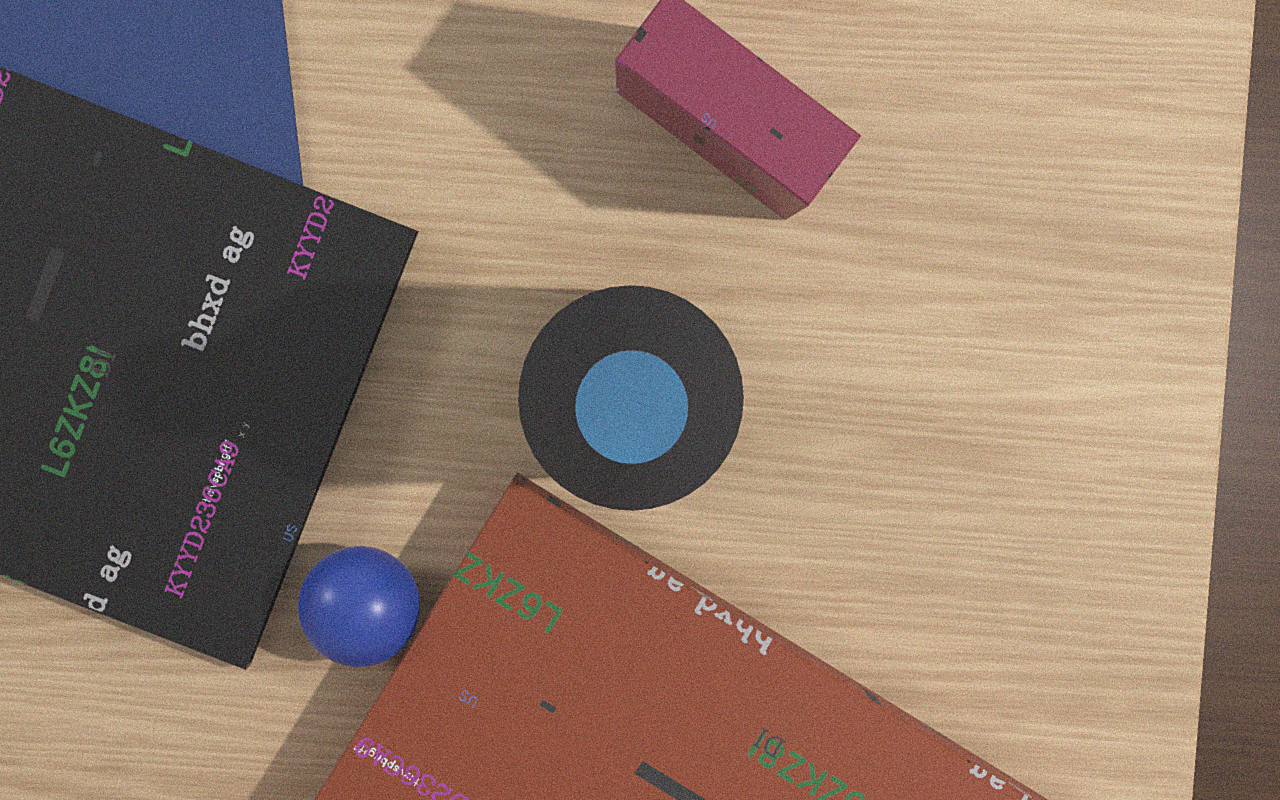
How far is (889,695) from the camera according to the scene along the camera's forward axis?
700 millimetres

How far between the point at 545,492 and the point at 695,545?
0.194ft

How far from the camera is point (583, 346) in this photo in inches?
21.23

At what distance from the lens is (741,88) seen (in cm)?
60.0

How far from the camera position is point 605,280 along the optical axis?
692 mm

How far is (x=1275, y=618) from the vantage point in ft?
5.265

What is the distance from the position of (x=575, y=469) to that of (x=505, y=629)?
0.135 meters

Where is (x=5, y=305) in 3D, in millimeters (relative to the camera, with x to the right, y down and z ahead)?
(-226, -34, 677)

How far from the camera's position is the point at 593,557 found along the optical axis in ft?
2.186

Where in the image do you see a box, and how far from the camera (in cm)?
[731, 107], 60.1 cm

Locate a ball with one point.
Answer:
(359, 606)

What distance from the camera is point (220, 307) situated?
0.678 meters

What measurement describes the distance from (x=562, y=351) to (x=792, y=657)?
178mm

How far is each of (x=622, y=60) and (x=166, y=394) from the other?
21.0cm

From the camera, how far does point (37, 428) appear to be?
679 millimetres

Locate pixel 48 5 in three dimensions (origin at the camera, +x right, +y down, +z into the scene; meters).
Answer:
(-0.213, -0.142, 0.684)
